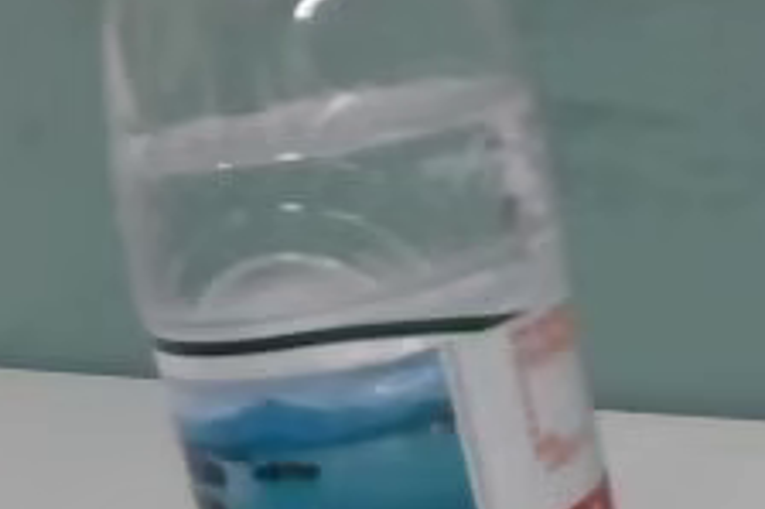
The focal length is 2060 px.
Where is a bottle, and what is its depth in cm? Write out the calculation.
Pixel: (326, 141)
Opposite edges: (151, 327), (560, 247)
Apparent size = √((560 - 151)² + (327 - 247)²) = 417 px
True size ≈ 6.0 cm
Depth = focal length · true size / apparent size = 2060 · 6.0 / 417 = 29.6 cm
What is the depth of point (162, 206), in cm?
28.7
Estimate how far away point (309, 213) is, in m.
0.28
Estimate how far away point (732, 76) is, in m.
0.59
